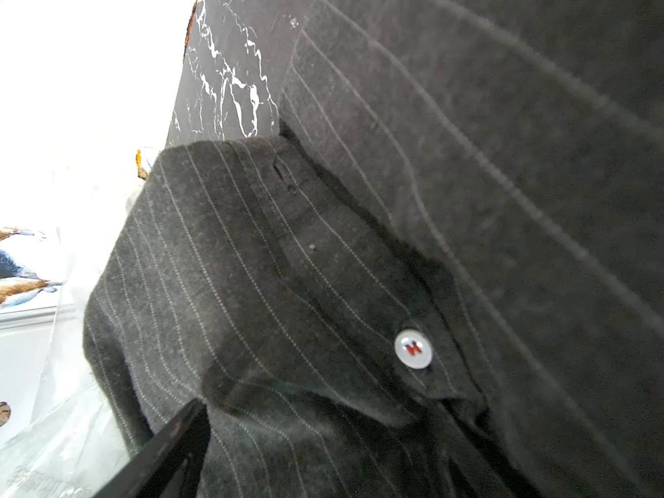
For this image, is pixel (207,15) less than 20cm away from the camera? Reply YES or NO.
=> NO
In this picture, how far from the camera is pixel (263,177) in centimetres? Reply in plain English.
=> The scene depth at pixel (263,177) is 11.6cm.
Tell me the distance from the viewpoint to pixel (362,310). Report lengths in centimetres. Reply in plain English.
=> From the lens, pixel (362,310) is about 9.2cm away.
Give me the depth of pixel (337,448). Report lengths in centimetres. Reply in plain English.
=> Looking through the camera, pixel (337,448) is about 8.9cm away.
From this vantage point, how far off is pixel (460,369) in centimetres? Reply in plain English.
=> The camera's distance to pixel (460,369) comes out to 8.0cm.
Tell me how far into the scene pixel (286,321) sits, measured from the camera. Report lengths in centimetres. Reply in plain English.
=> Along the camera's viewing axis, pixel (286,321) is 9.4cm out.
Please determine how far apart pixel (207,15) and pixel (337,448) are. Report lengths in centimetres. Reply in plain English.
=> Pixel (207,15) and pixel (337,448) sit about 37.9cm from each other.
